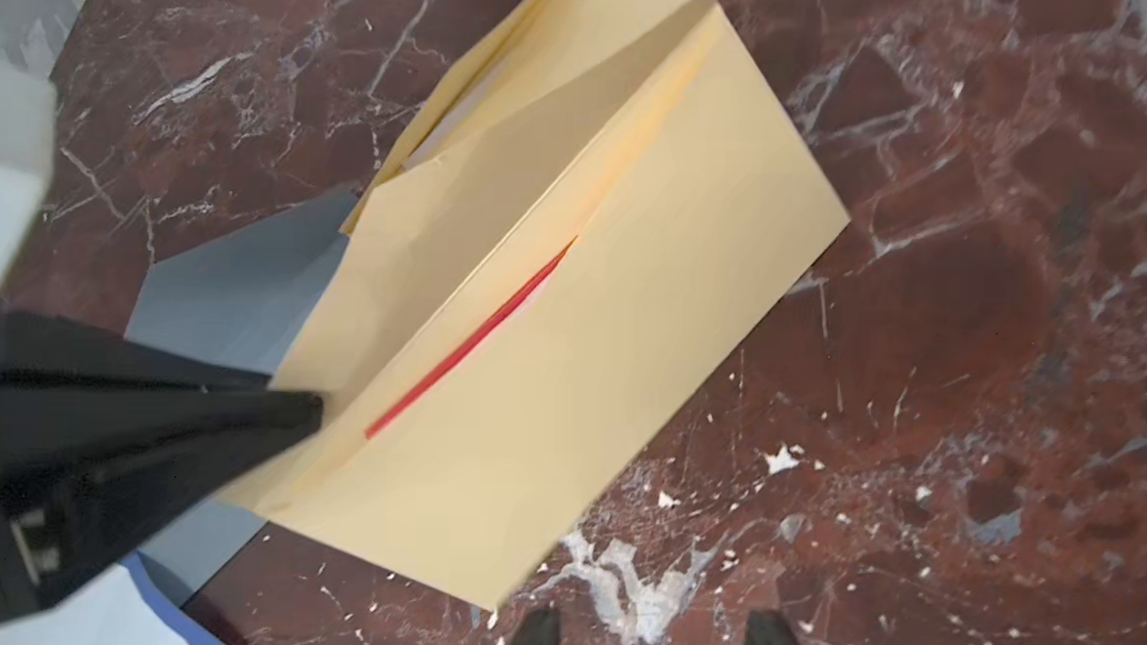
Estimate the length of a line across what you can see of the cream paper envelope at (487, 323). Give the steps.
Physical size ≈ 21.1 cm
Edge pixels: (299, 530), (742, 44)
Size in pixels = √((742 - 299)² + (530 - 44)²) = 658 px
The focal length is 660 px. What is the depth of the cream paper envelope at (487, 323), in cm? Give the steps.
Depth = focal length · physical size / size in pixels = 660 · 21.1 / 658 = 21.2 cm
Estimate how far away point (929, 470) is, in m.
0.24
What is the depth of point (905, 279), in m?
0.27
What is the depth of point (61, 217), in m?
0.52
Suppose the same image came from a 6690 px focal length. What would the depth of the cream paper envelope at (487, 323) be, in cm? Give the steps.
Depth = focal length · physical size / size in pixels = 6690 · 21.1 / 658 = 214.5 cm
